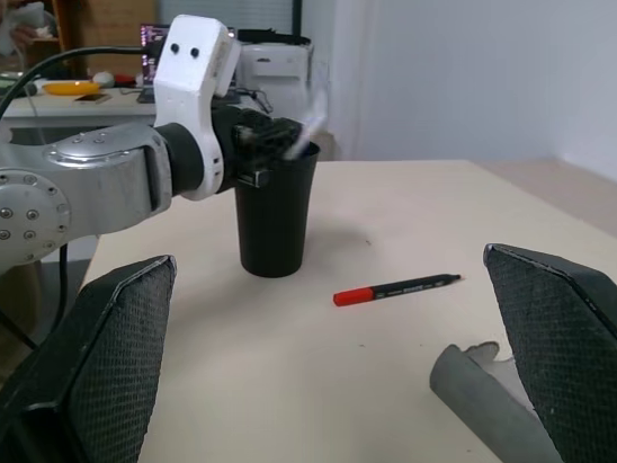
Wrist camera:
Input: What's the camera's distance to the point at (190, 47), in cm? Roughly is fine. Just the number.
Output: 27
Input: Who is nearer to the camera, the point at (289, 269) or the point at (159, 265)?
Output: point at (159, 265)
Input: Which would the camera see as farther away: the point at (337, 325) or the point at (68, 328)?
Output: point at (337, 325)
Input: Estimate the distance from the camera to the point at (524, 335). Use cm. Roughly is fine. Just the number.
Output: 9
Input: How far do you reckon the point at (68, 328) is from the point at (337, 325), in cm? Roughly is fine. Just the number.
Output: 30
